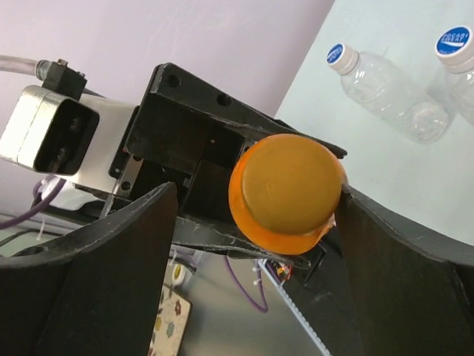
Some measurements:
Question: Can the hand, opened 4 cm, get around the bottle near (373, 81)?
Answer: No

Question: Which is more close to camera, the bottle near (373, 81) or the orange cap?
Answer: The orange cap

